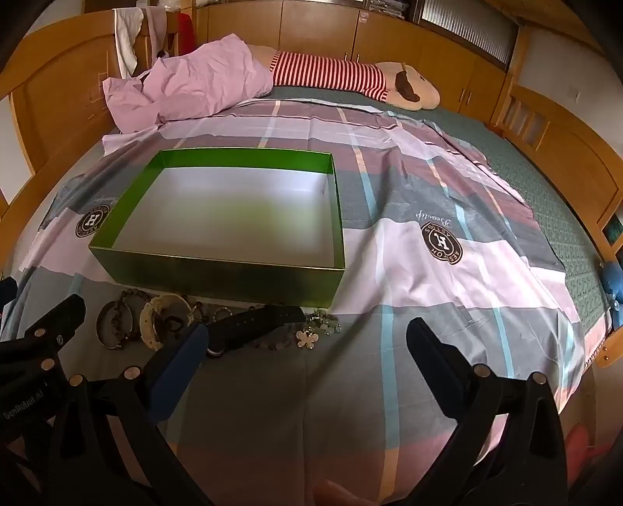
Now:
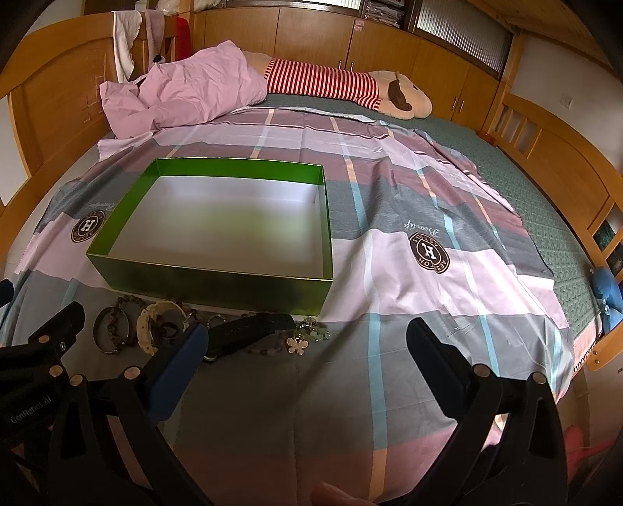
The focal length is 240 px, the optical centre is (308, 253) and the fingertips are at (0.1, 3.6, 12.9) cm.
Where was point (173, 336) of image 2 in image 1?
[178, 330]
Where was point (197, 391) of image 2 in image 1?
[201, 387]
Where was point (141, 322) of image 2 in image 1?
[145, 315]
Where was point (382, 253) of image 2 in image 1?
[394, 244]
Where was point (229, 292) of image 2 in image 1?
[235, 284]
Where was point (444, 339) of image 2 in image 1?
[455, 335]
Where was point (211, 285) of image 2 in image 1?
[217, 277]
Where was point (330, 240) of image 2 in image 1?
[341, 229]
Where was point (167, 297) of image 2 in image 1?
[171, 290]
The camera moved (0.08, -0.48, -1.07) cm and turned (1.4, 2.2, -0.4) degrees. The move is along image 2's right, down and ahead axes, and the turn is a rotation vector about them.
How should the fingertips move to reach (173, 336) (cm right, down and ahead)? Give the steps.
Match in image 1: (178, 330)
Lens distortion: too large to triangulate
Depth by eye ≈ 21.7 cm
Right of the camera ≈ -14.4 cm
Down from the camera ≈ 8.8 cm
Offset = (right, down, depth) - fingertips = (-14.4, 8.8, 21.7) - (0.1, 3.6, 12.9) = (-14.5, 5.2, 8.8) cm
Would the fingertips close on that exact spot? no
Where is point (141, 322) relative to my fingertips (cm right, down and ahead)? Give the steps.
Match in image 1: (145, 315)
Lens distortion: too large to triangulate
Depth by eye ≈ 18.7 cm
Right of the camera ≈ -16.3 cm
Down from the camera ≈ 6.7 cm
Offset = (right, down, depth) - fingertips = (-16.3, 6.7, 18.7) - (0.1, 3.6, 12.9) = (-16.4, 3.1, 5.8) cm
Would the fingertips close on that exact spot? no
